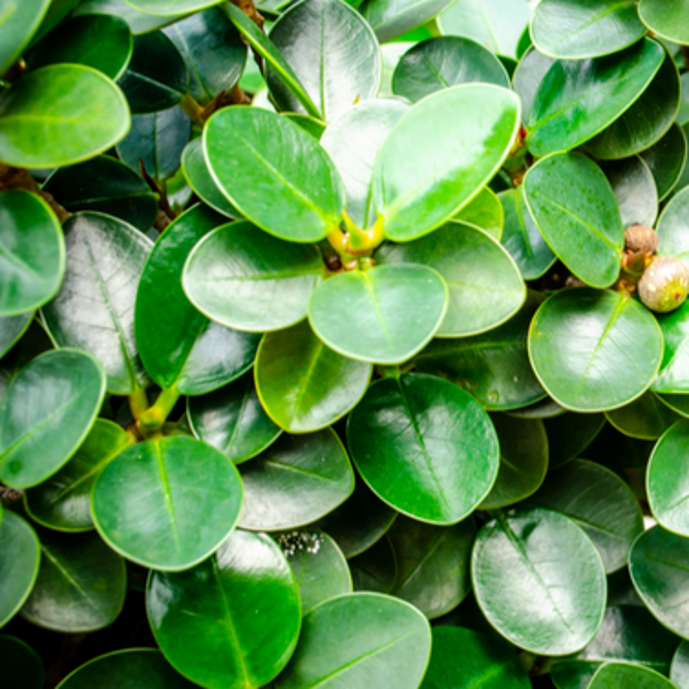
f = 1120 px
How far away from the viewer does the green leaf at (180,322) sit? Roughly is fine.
368 millimeters
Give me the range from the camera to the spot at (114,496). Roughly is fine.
345 millimeters
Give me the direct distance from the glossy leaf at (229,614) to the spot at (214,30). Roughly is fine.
211 millimeters
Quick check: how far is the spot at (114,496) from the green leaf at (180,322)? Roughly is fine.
60 millimeters
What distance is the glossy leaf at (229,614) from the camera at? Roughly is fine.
367 millimeters
